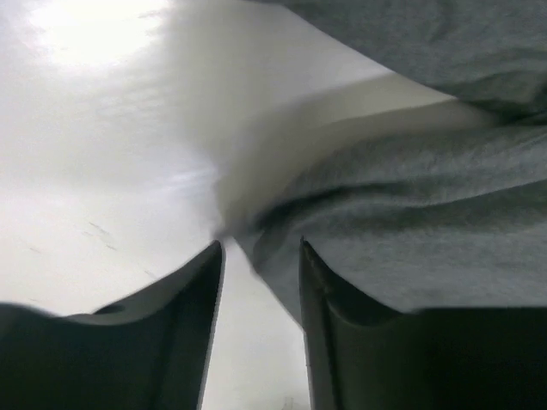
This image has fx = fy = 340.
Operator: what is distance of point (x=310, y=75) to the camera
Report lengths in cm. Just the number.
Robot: 14.8
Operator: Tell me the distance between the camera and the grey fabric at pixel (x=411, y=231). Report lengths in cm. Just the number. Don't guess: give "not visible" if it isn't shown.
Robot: 17.6
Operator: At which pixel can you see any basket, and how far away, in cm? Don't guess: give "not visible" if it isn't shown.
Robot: not visible
